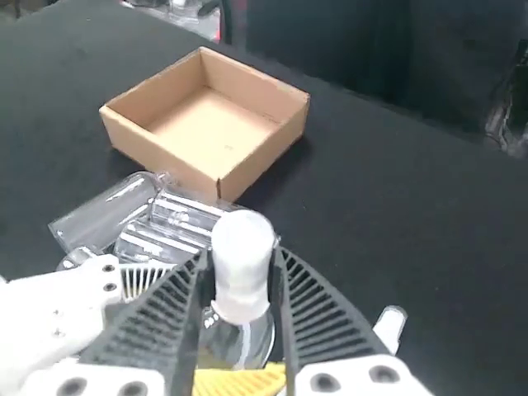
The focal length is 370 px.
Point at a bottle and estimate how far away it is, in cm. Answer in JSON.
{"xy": [244, 260], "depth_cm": 11.7}
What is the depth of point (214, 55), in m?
0.429
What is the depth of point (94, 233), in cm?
32.2
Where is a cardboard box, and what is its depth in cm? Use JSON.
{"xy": [209, 121], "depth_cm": 42.2}
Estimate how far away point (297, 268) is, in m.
0.117
